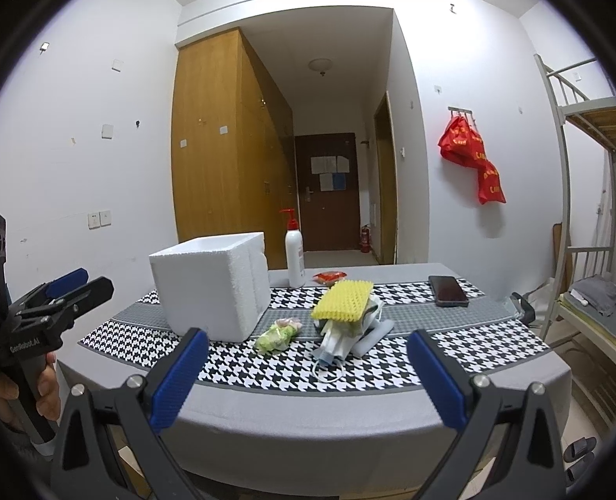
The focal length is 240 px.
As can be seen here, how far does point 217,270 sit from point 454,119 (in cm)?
163.7

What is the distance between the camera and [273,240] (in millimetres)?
2488

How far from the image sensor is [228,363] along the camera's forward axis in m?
0.32

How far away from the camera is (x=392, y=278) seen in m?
0.62

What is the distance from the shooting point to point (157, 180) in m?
1.45

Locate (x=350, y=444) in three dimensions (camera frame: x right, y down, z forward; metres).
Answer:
(0.045, 0.201, 0.185)

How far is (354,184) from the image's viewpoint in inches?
154.91

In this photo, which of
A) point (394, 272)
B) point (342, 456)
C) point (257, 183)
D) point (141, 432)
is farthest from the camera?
point (257, 183)

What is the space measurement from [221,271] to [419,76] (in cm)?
172.1

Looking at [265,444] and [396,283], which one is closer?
[265,444]

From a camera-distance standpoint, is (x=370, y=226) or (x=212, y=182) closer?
(x=212, y=182)

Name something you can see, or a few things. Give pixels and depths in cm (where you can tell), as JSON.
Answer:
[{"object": "face mask", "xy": [333, 349], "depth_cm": 29.9}, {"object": "white styrofoam box", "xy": [213, 285], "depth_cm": 35.1}, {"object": "yellow foam net", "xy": [343, 301]}]

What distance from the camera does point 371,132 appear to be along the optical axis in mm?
2995

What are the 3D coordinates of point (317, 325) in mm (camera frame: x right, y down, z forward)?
(17, 134, 409)

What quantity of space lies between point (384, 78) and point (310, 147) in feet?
6.95

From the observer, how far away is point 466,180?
4.237ft

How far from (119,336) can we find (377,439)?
51.8cm

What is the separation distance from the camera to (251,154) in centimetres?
182.7
